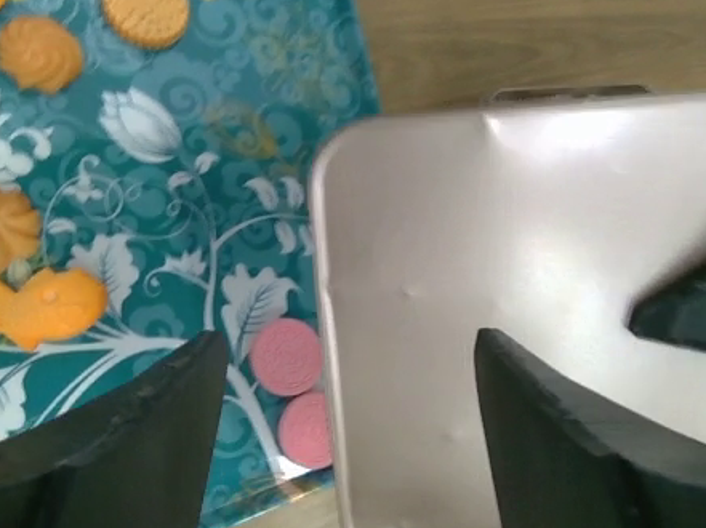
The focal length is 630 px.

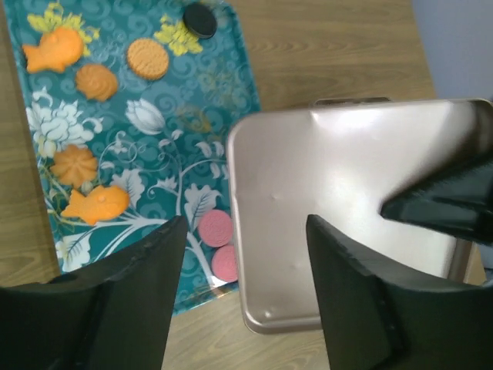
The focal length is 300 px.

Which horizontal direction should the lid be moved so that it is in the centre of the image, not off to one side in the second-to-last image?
left
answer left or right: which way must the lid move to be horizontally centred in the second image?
left
